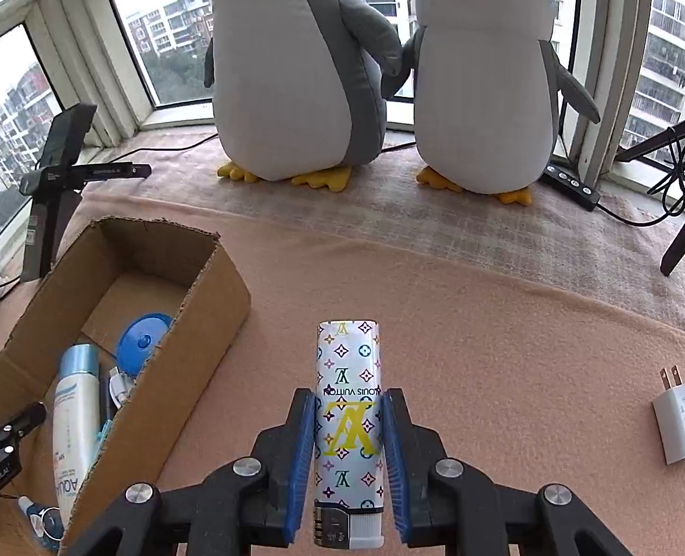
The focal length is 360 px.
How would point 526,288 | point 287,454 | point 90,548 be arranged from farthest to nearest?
1. point 526,288
2. point 287,454
3. point 90,548

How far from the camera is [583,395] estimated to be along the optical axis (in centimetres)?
17.5

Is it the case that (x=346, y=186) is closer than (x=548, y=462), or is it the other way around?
(x=548, y=462)

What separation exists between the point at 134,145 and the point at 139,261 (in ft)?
1.182

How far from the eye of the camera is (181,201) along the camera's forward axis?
0.365 metres

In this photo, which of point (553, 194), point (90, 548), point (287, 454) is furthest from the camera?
point (553, 194)

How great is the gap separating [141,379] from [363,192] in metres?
0.242

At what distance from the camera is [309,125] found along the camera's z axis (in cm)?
29.3

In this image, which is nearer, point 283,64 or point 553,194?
point 283,64

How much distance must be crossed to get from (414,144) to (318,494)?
352 millimetres

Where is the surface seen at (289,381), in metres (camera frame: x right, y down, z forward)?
(-0.033, 0.064, 0.213)

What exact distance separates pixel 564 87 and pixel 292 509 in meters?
0.305

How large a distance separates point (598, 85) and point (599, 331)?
0.720ft

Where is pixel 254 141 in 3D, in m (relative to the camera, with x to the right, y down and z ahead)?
(-0.083, -0.130, 0.316)

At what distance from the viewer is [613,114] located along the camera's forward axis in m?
0.227

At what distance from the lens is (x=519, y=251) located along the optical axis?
0.835 ft

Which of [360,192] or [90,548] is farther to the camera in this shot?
[360,192]

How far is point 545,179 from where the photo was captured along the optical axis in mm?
301

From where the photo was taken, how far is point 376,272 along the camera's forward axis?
257 mm

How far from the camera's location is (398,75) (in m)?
0.267

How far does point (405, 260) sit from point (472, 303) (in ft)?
0.193

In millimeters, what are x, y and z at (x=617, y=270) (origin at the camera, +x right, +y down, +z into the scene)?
(224, -11, 230)

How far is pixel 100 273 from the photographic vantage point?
275 millimetres
